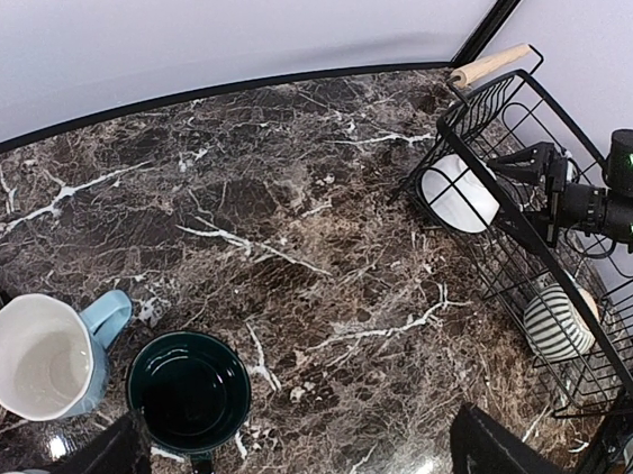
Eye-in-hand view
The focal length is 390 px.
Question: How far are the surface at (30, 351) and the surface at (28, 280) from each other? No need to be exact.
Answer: About 4 inches.

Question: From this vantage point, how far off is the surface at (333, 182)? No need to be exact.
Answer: 19 inches.

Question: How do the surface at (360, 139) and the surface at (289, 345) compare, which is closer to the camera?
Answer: The surface at (289, 345), I think.

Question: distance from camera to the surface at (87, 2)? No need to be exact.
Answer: Somewhere near 11 inches.

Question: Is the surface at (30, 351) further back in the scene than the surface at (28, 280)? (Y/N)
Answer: N

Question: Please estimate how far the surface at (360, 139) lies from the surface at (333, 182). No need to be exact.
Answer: The distance is about 4 inches.

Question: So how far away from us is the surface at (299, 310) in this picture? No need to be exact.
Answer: I'd say 15 inches.

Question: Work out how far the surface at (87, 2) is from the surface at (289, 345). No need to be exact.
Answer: Estimated: 16 inches.

